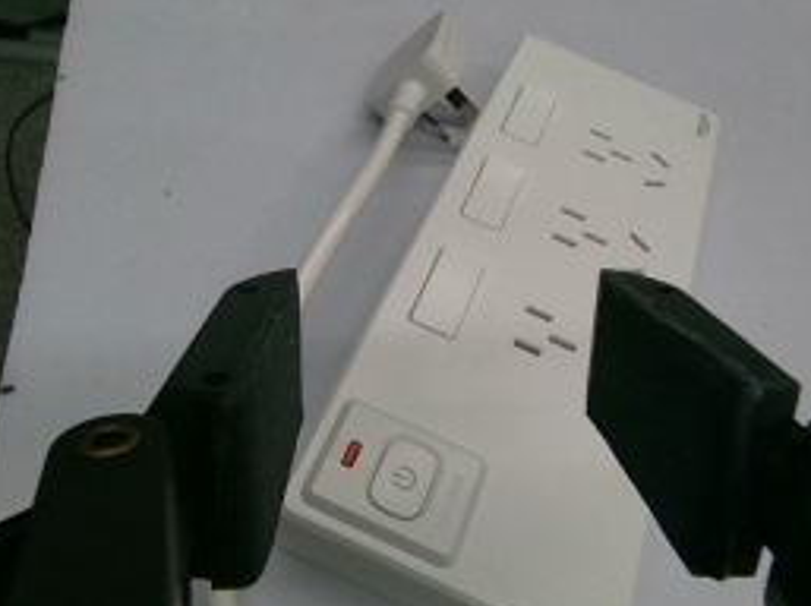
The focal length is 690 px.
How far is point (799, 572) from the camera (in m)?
0.07
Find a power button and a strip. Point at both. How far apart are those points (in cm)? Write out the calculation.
Power button: pixel (402, 478), depth ≈ 16.0 cm
Strip: pixel (569, 238), depth ≈ 21.5 cm
Difference in the image plane ≈ 8.2 cm
Depth difference = 21.5 − 16.0 = 5.5 cm
Total distance = √(difference in the image plane² + depth difference²) = √(8.2² + 5.5²) = 9.9 cm
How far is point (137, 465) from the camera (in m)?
0.07
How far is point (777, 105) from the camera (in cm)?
31.7
